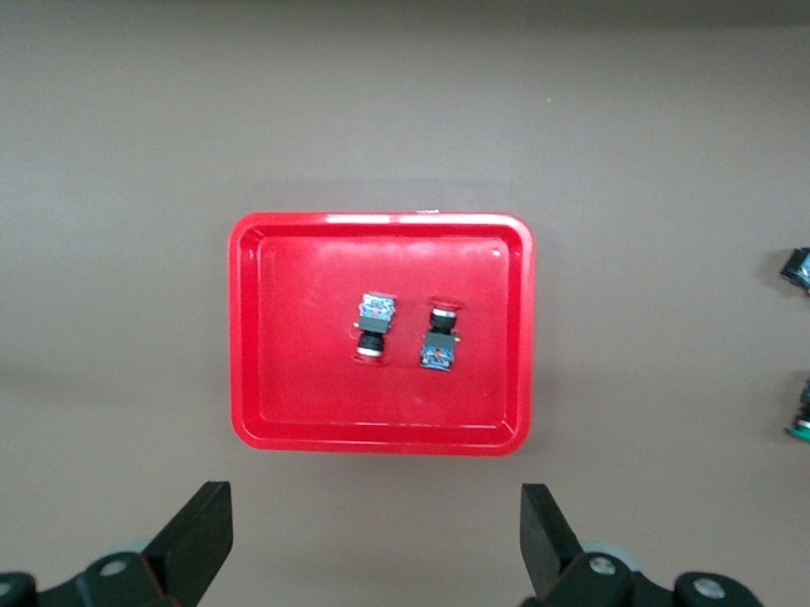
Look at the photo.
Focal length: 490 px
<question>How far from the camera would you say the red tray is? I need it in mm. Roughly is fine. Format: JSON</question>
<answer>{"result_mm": 562}</answer>
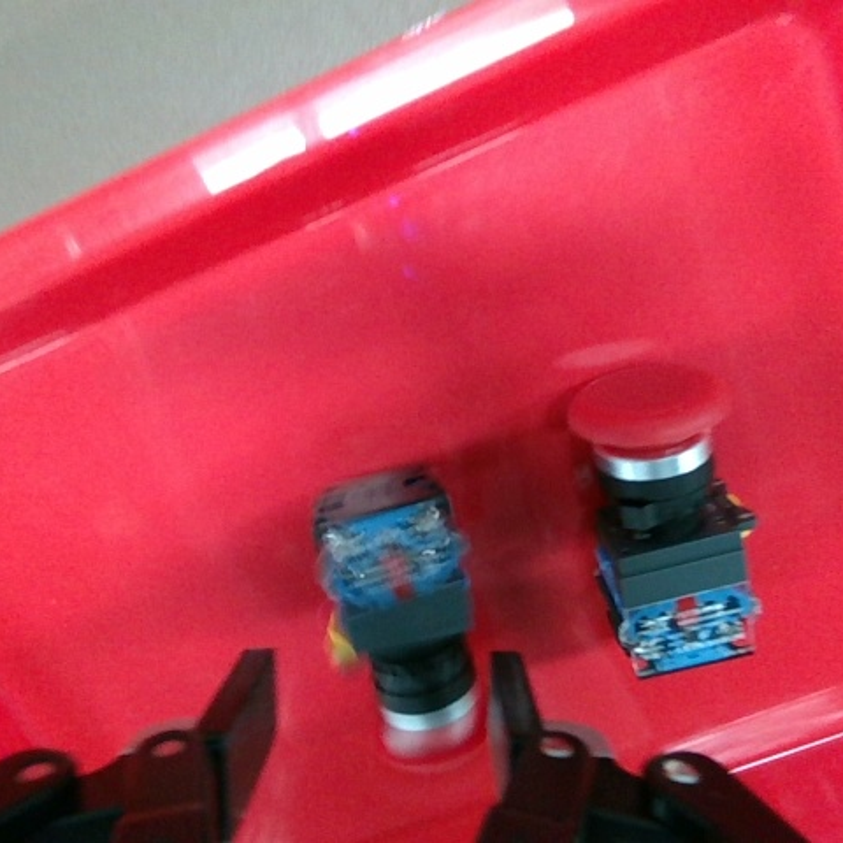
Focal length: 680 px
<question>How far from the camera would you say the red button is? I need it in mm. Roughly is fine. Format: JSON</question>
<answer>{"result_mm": 170}</answer>
